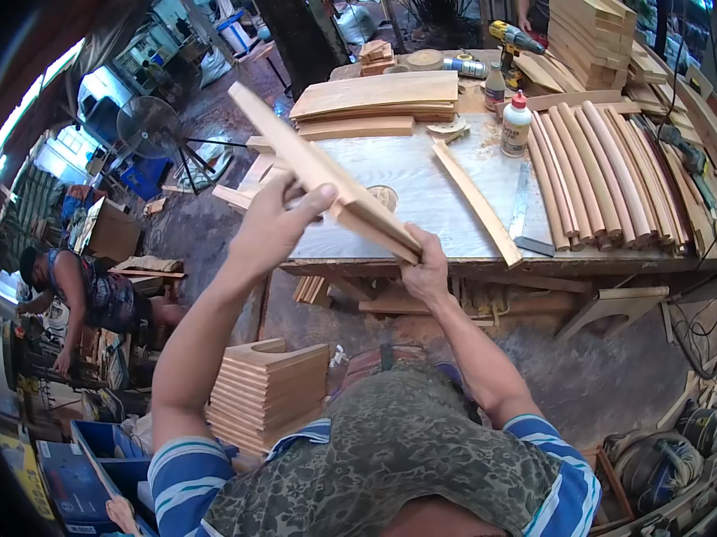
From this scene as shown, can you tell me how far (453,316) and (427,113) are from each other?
59.4 centimetres

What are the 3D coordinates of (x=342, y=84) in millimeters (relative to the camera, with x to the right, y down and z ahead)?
(-65, -613, 772)

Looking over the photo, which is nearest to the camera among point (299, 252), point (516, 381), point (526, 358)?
point (516, 381)

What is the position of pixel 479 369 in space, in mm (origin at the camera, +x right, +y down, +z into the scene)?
(189, 161, 387)

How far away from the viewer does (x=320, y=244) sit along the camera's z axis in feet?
2.310

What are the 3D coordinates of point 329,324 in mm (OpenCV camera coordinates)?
(-172, 328, 1607)

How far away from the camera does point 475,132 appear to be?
678 millimetres

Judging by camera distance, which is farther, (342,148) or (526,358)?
(526,358)

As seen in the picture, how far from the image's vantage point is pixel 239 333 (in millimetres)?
1917

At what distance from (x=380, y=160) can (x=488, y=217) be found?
35.5cm

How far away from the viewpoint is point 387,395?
1.217 ft

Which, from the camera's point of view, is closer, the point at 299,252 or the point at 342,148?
the point at 299,252

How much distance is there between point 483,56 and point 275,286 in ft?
5.677

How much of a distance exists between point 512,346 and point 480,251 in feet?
3.021

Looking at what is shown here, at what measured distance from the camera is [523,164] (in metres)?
0.598

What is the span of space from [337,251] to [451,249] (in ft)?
0.901

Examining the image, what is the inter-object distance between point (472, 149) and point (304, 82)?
2395 millimetres

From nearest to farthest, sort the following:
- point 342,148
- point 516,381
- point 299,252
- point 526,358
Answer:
point 516,381
point 299,252
point 342,148
point 526,358

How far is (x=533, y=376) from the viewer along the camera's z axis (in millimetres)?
1117

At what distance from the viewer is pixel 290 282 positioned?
5.753 ft

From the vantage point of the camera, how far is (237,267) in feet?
0.810

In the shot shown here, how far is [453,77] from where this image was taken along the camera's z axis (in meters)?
0.644
